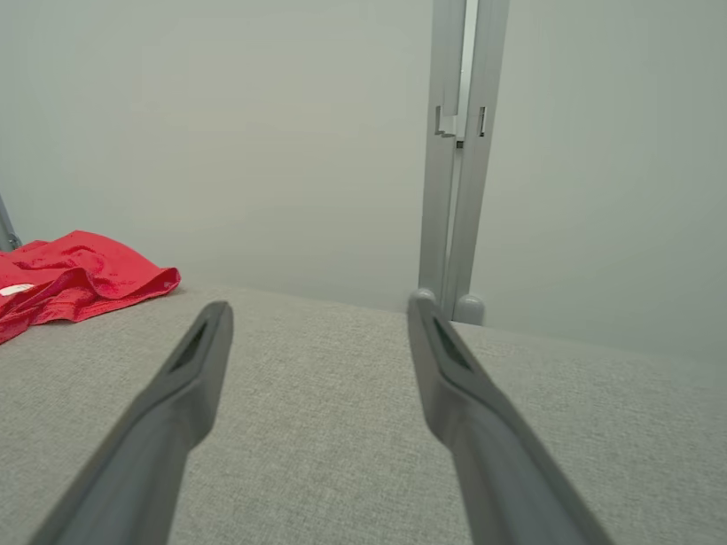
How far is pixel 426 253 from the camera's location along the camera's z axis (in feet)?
2.18

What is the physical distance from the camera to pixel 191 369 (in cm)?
8.0

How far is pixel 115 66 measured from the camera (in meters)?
0.68

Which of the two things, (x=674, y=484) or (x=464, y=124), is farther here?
(x=464, y=124)

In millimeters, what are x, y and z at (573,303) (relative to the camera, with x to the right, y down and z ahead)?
(281, 43, 632)

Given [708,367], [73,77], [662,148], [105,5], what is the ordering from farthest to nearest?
[73,77] → [105,5] → [662,148] → [708,367]

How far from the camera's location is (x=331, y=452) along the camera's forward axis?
24.0 cm

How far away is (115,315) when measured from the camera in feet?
1.22

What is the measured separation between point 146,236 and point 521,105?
2.248 feet

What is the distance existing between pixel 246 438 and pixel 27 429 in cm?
14.3

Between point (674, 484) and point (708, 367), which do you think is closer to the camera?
point (674, 484)

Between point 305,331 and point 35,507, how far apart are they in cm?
21.0

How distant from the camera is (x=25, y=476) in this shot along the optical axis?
0.704 ft

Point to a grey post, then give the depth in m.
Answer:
[457, 139], 0.583 m

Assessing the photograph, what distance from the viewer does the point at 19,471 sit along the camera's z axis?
21.7 centimetres

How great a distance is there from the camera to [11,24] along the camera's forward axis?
2.286ft

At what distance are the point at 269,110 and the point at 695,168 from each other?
52.9 centimetres

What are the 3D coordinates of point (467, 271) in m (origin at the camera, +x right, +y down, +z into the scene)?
(0.148, -0.001, 0.659)
